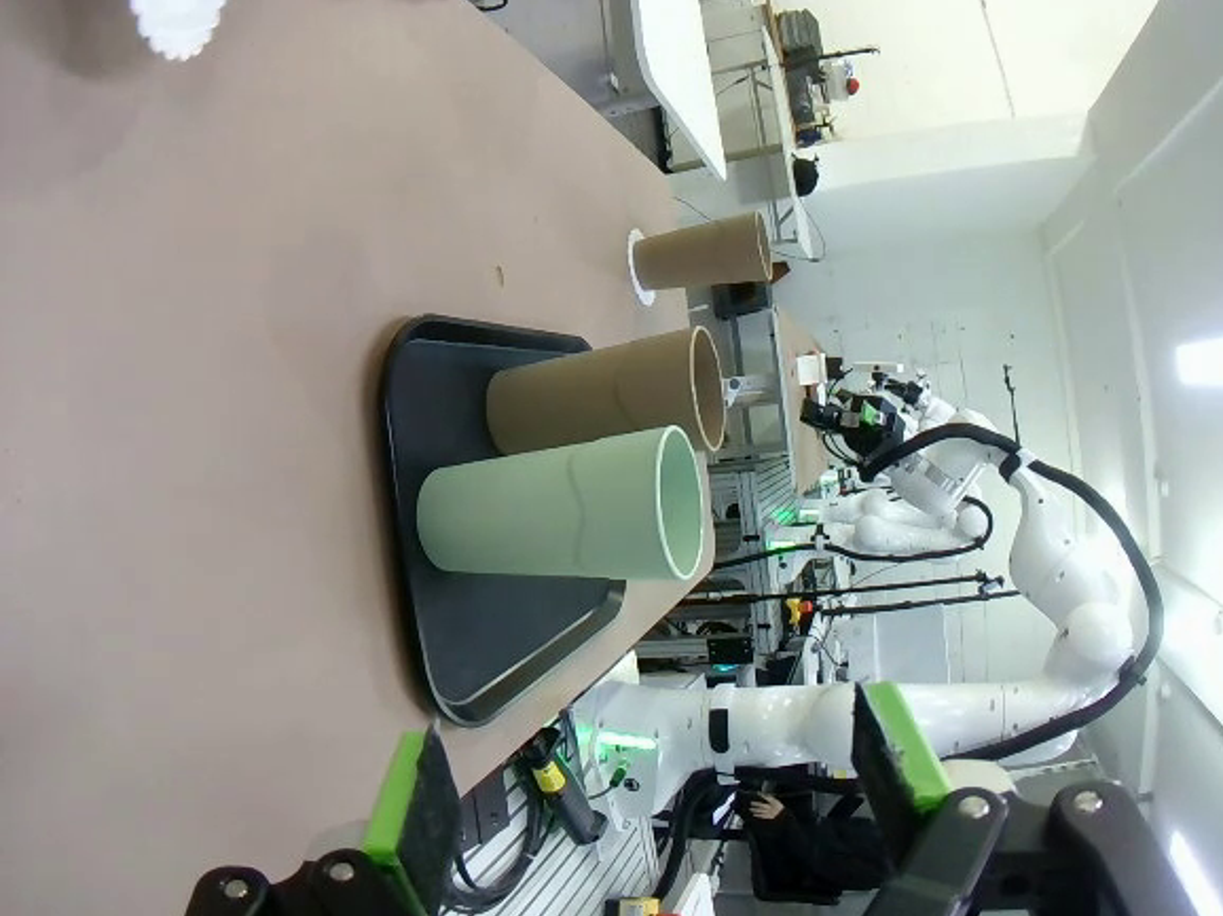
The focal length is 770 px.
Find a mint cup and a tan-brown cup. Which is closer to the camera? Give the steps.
Mint cup: at (608, 508), depth: about 38.7 cm
Tan-brown cup: at (661, 381), depth: about 47.9 cm
Depths: 38.7 < 47.9
Answer: mint cup
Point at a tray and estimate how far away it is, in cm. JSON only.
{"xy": [487, 631], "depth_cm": 51.8}
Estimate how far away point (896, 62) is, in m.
4.243
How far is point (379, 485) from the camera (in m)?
0.420
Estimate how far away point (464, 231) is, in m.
0.548
